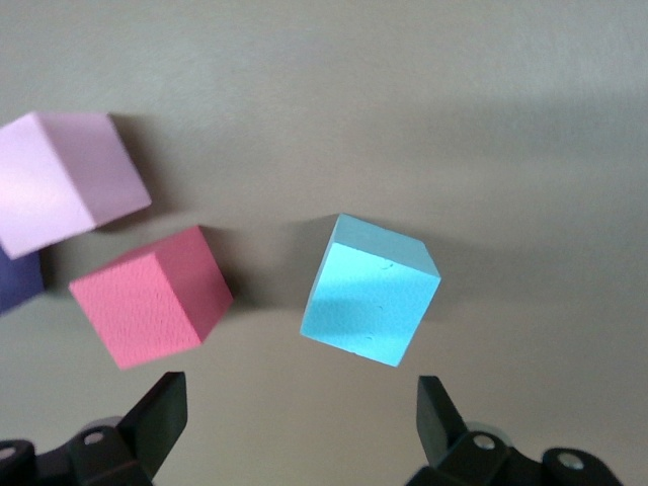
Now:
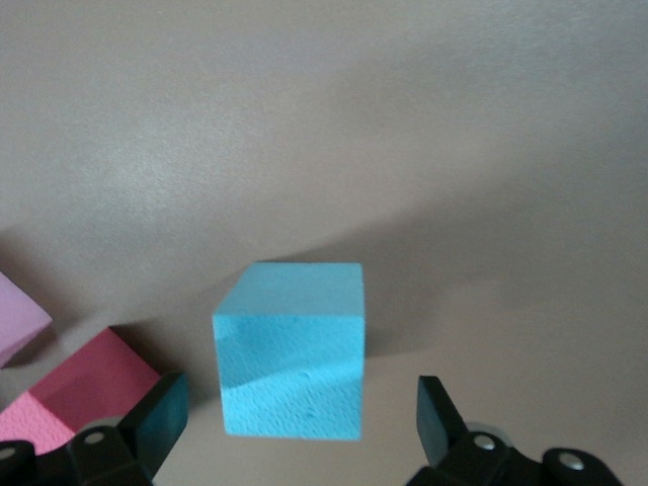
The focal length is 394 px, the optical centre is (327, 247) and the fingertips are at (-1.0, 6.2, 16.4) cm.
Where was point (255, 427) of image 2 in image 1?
[324, 335]
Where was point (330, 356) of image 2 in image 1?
[405, 299]
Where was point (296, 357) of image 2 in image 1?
[380, 292]
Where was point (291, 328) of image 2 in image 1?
[386, 270]
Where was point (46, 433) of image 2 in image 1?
[152, 291]
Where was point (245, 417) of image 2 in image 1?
[321, 325]
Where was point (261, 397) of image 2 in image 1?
[341, 314]
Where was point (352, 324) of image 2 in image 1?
[431, 280]
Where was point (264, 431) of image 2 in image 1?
[329, 340]
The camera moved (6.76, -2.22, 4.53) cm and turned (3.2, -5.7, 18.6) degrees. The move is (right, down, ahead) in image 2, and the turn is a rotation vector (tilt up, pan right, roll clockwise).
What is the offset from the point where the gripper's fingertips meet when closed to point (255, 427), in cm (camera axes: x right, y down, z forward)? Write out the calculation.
In image 1: (324, 335)
Lens distortion: small
With the camera's turn undone = (324, 335) rotated by (-3.2, 5.7, -18.6) degrees = (395, 349)
Disparity in x = 395 - 255 = 140 px
Pixels from centre = 395 - 327 = 68 px
Depth = (focal length * move right - pixels from centre * move ahead) / disparity = (394 * 6.76 - 68 * 4.53) / 140 = (2663.44 - 308.04) / 140 = 2355.4 / 140 = 16.8 cm
Right of the camera = (x - centre x) * depth / focal length = (255 - 327) * 16.8 / 394 = -3.1 cm
Down from the camera = (y - centre y) * depth / focal length = (427 - 247) * 16.8 / 394 = 7.7 cm
From the fingertips = (right, down, depth) - fingertips = (-3.1, 7.7, 16.8) - (-1.0, 6.2, 16.4) = (-2.1, 1.5, 0.4) cm
Between the fingers? maybe
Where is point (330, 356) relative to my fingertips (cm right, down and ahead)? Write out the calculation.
In image 1: (405, 299)
Lens distortion: small
With the camera's turn undone = (405, 299) rotated by (-3.2, 5.7, -18.6) degrees = (463, 288)
Disparity in x = 463 - 330 = 133 px
Pixels from centre = 463 - 327 = 136 px
Depth = (focal length * move right - pixels from centre * move ahead) / disparity = (394 * 6.76 - 136 * 4.53) / 133 = (2663.44 - 616.08) / 133 = 2047.36 / 133 = 15.4 cm
Right of the camera = (x - centre x) * depth / focal length = (330 - 327) * 15.4 / 394 = 0.1 cm
Down from the camera = (y - centre y) * depth / focal length = (356 - 247) * 15.4 / 394 = 4.3 cm
From the fingertips = (right, down, depth) - fingertips = (0.1, 4.3, 15.4) - (-1.0, 6.2, 16.4) = (1.1, -1.9, -1.0) cm
Between the fingers? no
